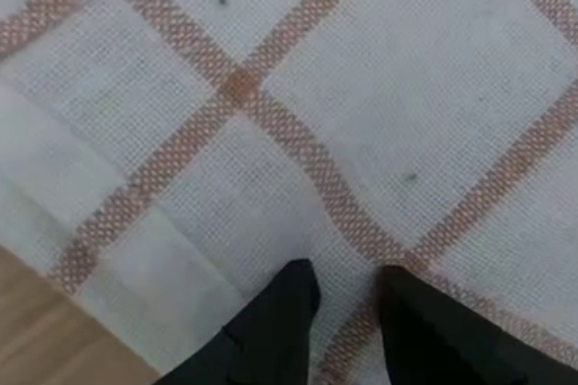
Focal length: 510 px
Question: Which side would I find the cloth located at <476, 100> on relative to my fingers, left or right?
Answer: For the cloth located at <476, 100>, it's right.

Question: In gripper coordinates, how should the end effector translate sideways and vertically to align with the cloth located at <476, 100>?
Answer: The gripper should go 0.027 metres right and 0.040 metres up.

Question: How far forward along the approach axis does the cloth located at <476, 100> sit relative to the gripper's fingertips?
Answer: Roughly 0.013 metres.

